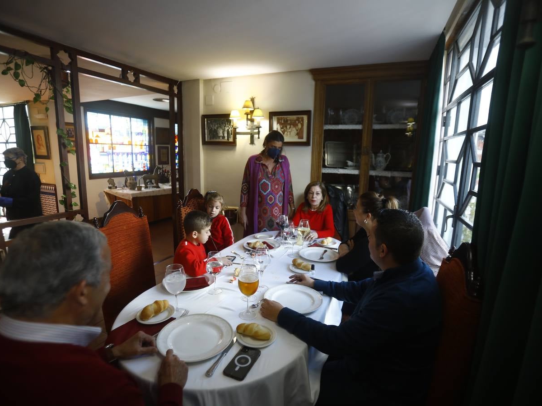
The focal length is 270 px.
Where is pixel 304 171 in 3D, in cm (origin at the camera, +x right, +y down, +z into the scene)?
(46, -43, 369)

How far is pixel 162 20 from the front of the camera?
224cm

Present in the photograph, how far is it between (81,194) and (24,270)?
2764 mm

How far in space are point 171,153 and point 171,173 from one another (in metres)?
0.52

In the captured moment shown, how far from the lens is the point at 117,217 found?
180 cm

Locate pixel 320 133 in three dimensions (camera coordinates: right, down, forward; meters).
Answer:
(0.65, -0.91, 3.57)

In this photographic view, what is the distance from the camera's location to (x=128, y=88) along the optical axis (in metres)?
4.39

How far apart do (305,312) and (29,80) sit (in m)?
4.65

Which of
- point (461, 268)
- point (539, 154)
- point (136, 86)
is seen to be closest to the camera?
point (539, 154)

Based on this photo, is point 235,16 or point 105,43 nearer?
point 235,16

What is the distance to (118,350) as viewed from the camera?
0.90m

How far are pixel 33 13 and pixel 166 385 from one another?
2.91 metres

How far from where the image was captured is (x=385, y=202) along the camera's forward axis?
1826 mm

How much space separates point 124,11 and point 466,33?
2.67m

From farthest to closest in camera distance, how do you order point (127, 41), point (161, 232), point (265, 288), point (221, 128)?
point (161, 232)
point (221, 128)
point (127, 41)
point (265, 288)

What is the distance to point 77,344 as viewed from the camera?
27.6 inches

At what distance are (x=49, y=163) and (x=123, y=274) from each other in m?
5.27

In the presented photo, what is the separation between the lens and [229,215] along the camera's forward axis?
3.96m

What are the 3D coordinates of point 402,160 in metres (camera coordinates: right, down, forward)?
(1.63, -0.53, 3.35)

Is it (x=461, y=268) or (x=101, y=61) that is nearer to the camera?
(x=461, y=268)

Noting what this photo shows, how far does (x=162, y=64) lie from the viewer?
3340 mm

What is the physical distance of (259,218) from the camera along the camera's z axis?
3.12 m

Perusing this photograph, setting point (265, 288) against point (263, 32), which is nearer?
point (265, 288)
